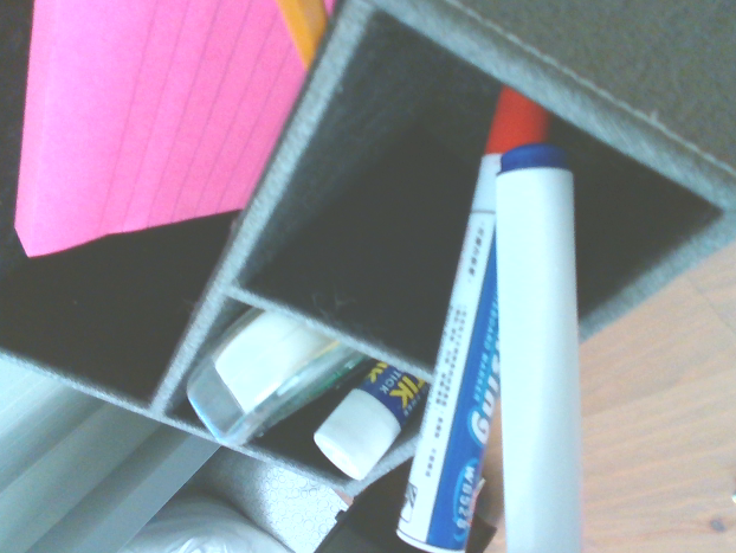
(1) What's the distance from my viewpoint to the point at (328, 161)?
Solution: 14 centimetres
(2) nearer the camera? the point at (55, 11) or the point at (600, 537)
Solution: The point at (55, 11)
(3) Would you say the point at (376, 14) is behind the point at (735, 252), depth-wise, from the camera's view?
Solution: No
(4) For this image, determine the depth of the point at (664, 366).
Solution: 23 centimetres
